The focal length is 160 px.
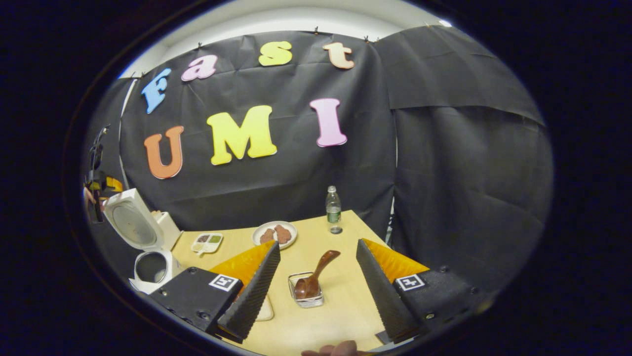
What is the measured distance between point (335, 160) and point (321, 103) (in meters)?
0.384

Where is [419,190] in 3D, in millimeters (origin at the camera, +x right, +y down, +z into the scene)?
(621, 61, 814)

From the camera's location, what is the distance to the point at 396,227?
3.428 feet

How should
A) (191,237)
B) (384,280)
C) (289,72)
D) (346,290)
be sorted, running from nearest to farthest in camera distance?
1. (384,280)
2. (346,290)
3. (191,237)
4. (289,72)

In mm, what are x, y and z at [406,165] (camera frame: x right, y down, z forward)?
(570, -111, 894)

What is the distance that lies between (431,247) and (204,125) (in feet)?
5.077

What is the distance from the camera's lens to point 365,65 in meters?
0.801

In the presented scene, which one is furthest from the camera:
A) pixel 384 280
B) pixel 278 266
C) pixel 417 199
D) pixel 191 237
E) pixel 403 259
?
pixel 417 199

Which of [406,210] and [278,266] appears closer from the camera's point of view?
[278,266]

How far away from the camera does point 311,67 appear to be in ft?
2.453

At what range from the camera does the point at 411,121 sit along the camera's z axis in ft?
2.571

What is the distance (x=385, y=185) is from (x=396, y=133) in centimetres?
40.7

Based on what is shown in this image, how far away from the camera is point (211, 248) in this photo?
52.2cm

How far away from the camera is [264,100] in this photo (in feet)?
2.383

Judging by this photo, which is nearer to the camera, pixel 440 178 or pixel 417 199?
pixel 440 178

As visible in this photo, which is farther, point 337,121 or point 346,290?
point 337,121

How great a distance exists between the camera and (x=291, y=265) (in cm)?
46.9

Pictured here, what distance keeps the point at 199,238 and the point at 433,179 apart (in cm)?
129.0

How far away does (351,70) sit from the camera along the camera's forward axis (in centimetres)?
80.3

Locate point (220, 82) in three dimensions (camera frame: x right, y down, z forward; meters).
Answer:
(-0.548, -0.636, 0.605)

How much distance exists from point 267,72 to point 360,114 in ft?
2.101

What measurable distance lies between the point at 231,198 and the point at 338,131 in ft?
2.327

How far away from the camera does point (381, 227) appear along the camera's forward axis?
1083 millimetres
